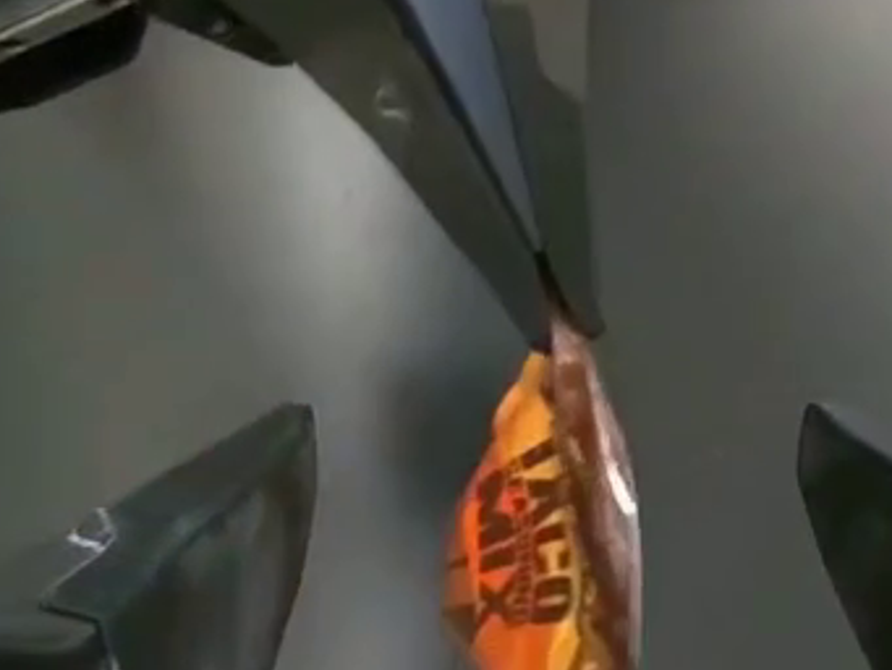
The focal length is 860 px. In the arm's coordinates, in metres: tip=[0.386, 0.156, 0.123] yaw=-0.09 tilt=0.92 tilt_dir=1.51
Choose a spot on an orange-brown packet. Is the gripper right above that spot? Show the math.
Orange-brown packet: at (545, 548)
Going straight down, the gripper lands at: (575, 511)
Offset right in the image ≈ -0.005 m
Offset up in the image ≈ -0.002 m
Image right, in the arm's axes = (cos(yaw), sin(yaw)) = (cos(-0.09), sin(-0.09)) = (0.996, -0.090)
Image up, in the arm's axes = (-sin(yaw), cos(yaw)) = (0.090, 0.996)
Move = offset right × image right + offset up × image up = -0.005 × (0.996, -0.090) + (-0.002) × (0.090, 0.996) = (-0.005, -0.002) m
Goal = tip + move = (0.386, 0.156) + (-0.005, -0.002) = (0.381, 0.154) m
Length of the move = √((-0.005)² + (-0.002)²) = 0.005 m
Lined up (within 0.02 m)? 0.005 < 0.02, so yes
